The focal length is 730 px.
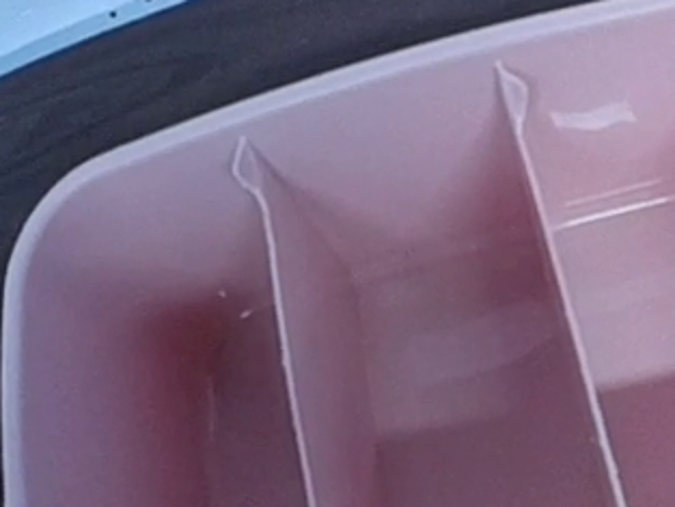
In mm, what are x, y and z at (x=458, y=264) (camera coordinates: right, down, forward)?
(38, 3, 225)

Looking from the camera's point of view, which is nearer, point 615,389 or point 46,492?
point 46,492

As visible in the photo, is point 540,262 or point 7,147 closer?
point 540,262

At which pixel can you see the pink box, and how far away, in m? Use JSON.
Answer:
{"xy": [124, 447], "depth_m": 0.192}

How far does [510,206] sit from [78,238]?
12.4 cm

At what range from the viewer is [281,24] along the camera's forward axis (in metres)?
0.31

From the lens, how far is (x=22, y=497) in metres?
0.15

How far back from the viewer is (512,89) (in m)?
0.17

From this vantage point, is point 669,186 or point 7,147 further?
point 7,147

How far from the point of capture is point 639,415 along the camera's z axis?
0.614ft

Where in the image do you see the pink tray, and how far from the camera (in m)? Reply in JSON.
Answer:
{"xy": [124, 359], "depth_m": 0.208}

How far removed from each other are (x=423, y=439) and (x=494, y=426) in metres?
0.02

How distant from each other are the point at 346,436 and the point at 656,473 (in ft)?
0.28

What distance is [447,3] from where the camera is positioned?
0.28 m

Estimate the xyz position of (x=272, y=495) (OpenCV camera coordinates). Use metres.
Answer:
(-0.021, 0.073, 0.214)

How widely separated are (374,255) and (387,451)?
0.197 feet

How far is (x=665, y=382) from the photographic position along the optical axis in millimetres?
189

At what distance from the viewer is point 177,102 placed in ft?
1.00

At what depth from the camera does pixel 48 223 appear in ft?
0.62
